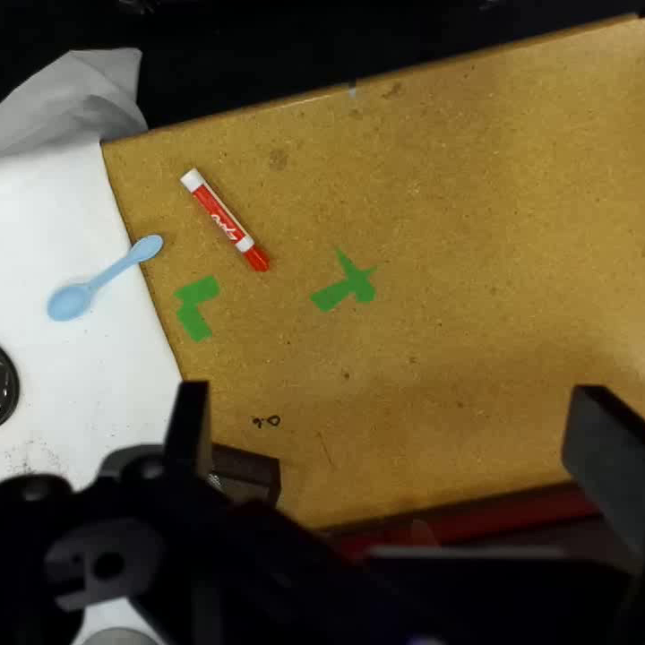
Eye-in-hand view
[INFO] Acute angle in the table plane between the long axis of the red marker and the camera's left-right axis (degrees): 54
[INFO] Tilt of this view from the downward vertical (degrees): 19
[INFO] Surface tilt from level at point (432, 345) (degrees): 0
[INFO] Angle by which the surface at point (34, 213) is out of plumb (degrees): 89
